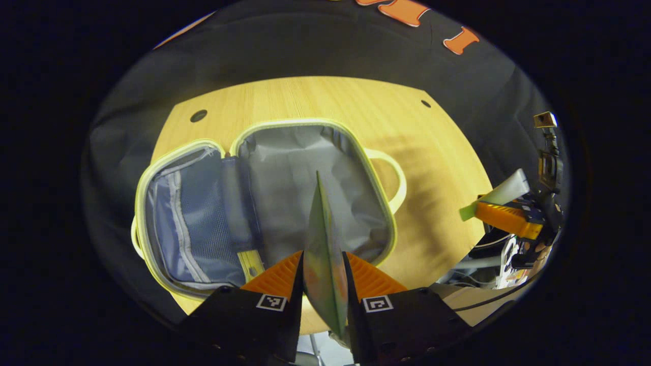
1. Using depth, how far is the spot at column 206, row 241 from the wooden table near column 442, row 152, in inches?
27.1 in
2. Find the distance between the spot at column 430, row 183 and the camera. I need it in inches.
14.8 in
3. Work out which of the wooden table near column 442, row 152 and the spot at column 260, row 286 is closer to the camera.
the spot at column 260, row 286
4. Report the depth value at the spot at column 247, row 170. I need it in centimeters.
26.3 cm
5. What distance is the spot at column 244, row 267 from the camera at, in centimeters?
17.2 cm
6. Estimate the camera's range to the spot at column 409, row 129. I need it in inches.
17.3 in
